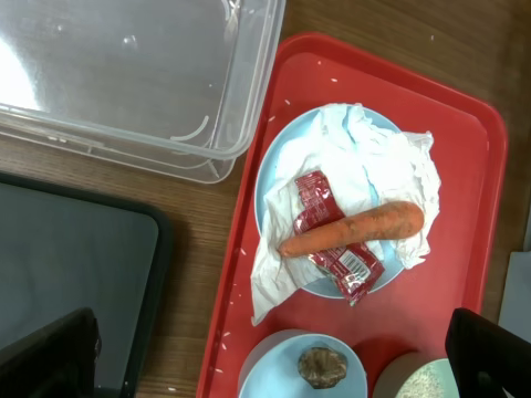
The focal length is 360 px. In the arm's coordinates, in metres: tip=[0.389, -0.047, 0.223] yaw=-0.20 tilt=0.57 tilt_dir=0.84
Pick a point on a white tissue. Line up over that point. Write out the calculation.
White tissue: at (357, 153)
Spot straight below the gripper: (193, 244)
Offset right in the picture ≈ 0.155 m
Offset up in the picture ≈ 0.089 m
Picture right, in the arm's axes = (cos(yaw), sin(yaw)) = (cos(-0.20), sin(-0.20)) = (0.980, -0.199)
Picture up, in the arm's axes = (-sin(yaw), cos(yaw)) = (0.199, 0.980)
Move = offset right · picture right + offset up · picture up = 0.155 · (0.980, -0.199) + 0.089 · (0.199, 0.980) = (0.170, 0.056) m
Target = tip + move = (0.389, -0.047) + (0.170, 0.056) = (0.559, 0.009) m
Distance to move = √(0.170² + 0.056²) = 0.179 m
Already lined up (within 0.02 m)? 0.179 ≥ 0.02, so no
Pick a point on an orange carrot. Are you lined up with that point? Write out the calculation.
Orange carrot: at (392, 221)
Spot straight below the gripper: (193, 244)
Offset right in the picture ≈ 0.177 m
Offset up in the picture ≈ 0.023 m
Picture right, in the arm's axes = (cos(yaw), sin(yaw)) = (cos(-0.20), sin(-0.20)) = (0.980, -0.199)
Picture up, in the arm's axes = (-sin(yaw), cos(yaw)) = (0.199, 0.980)
Move = offset right · picture right + offset up · picture up = 0.177 · (0.980, -0.199) + 0.023 · (0.199, 0.980) = (0.178, -0.013) m
Target = tip + move = (0.389, -0.047) + (0.178, -0.013) = (0.567, -0.060) m
Distance to move = √(0.178² + (-0.013)²) = 0.178 m
Lined up (within 0.02 m)? 0.178 ≥ 0.02, so no
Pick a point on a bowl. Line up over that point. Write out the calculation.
Bowl: at (269, 376)
Spot straight below the gripper: (193, 244)
Offset right in the picture ≈ 0.071 m
Offset up in the picture ≈ -0.122 m
Picture right, in the arm's axes = (cos(yaw), sin(yaw)) = (cos(-0.20), sin(-0.20)) = (0.980, -0.199)
Picture up, in the arm's axes = (-sin(yaw), cos(yaw)) = (0.199, 0.980)
Move = offset right · picture right + offset up · picture up = 0.071 · (0.980, -0.199) + (-0.122) · (0.199, 0.980) = (0.045, -0.134) m
Target = tip + move = (0.389, -0.047) + (0.045, -0.134) = (0.434, -0.181) m
Distance to move = √(0.045² + (-0.134)²) = 0.141 m
Already lined up (within 0.02 m)? 0.141 ≥ 0.02, so no
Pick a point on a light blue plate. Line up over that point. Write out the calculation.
Light blue plate: at (321, 287)
Spot straight below the gripper: (193, 244)
Offset right in the picture ≈ 0.117 m
Offset up in the picture ≈ -0.040 m
Picture right, in the arm's axes = (cos(yaw), sin(yaw)) = (cos(-0.20), sin(-0.20)) = (0.980, -0.199)
Picture up, in the arm's axes = (-sin(yaw), cos(yaw)) = (0.199, 0.980)
Move = offset right · picture right + offset up · picture up = 0.117 · (0.980, -0.199) + (-0.040) · (0.199, 0.980) = (0.107, -0.062) m
Target = tip + move = (0.389, -0.047) + (0.107, -0.062) = (0.496, -0.109) m
Distance to move = √(0.107² + (-0.062)²) = 0.124 m
Already lined up (within 0.02 m)? 0.124 ≥ 0.02, so no
